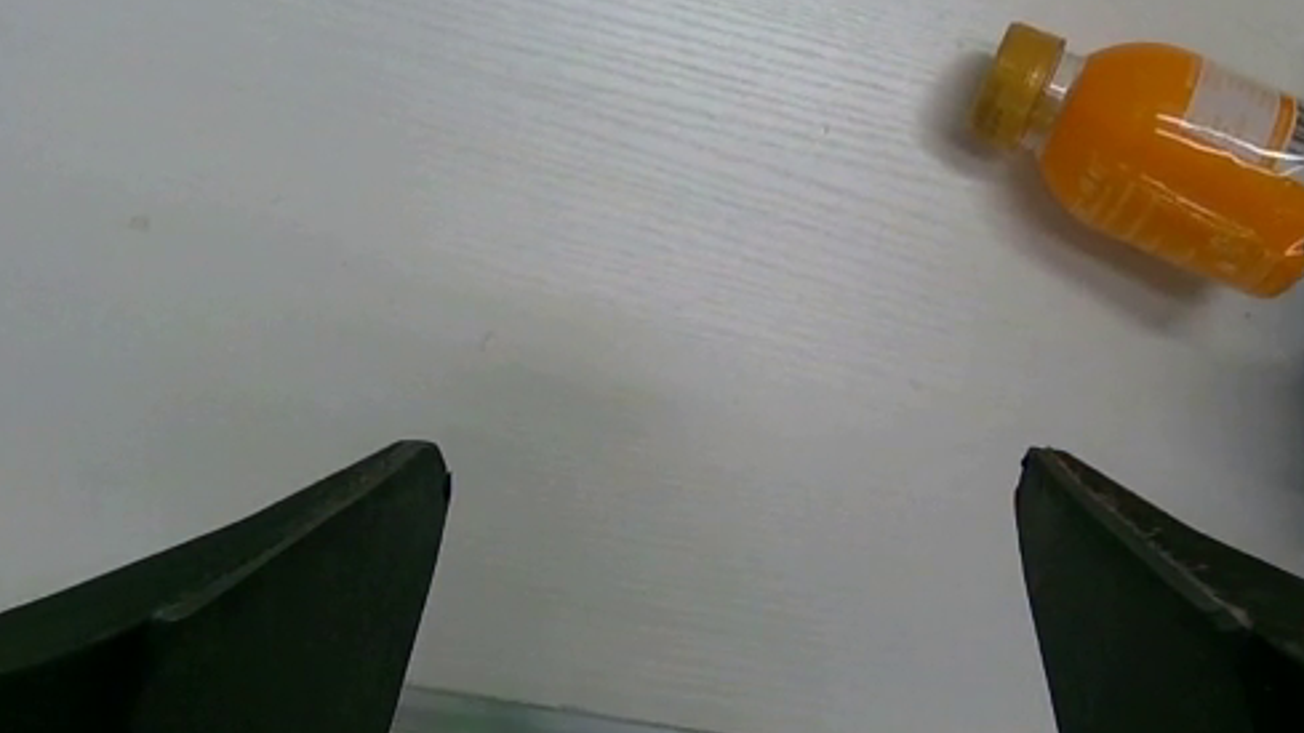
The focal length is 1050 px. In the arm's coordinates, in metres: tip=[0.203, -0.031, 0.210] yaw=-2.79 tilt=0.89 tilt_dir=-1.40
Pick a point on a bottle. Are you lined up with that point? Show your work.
Bottle: at (1177, 155)
Where the gripper would land if lowered straight down: (619, 393)
Gap right in the picture ≈ 0.165 m
Gap up in the picture ≈ 0.076 m
Picture right, in the arm's axes = (cos(yaw), sin(yaw)) = (cos(-2.79), sin(-2.79)) = (-0.939, -0.344)
Picture up, in the arm's axes = (-sin(yaw), cos(yaw)) = (0.344, -0.939)
Move = gap right · picture right + gap up · picture up = 0.165 · (-0.939, -0.344) + 0.076 · (0.344, -0.939) = (-0.129, -0.128) m
Goal = tip + move = (0.203, -0.031) + (-0.129, -0.128) = (0.074, -0.159) m
Distance to move = √((-0.129)² + (-0.128)²) = 0.182 m
Lined up (within 0.02 m)? 0.182 ≥ 0.02, so no
